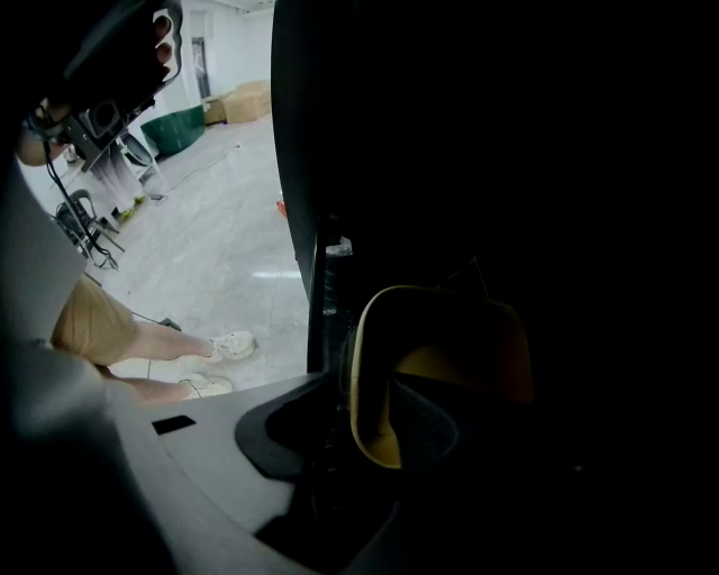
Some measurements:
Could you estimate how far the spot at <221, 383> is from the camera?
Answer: Roughly 65 cm.
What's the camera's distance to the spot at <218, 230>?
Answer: Around 98 cm.
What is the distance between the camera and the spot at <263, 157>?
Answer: It's about 142 cm away.
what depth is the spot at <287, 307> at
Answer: Around 86 cm.
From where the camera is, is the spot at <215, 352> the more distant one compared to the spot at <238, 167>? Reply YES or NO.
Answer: NO
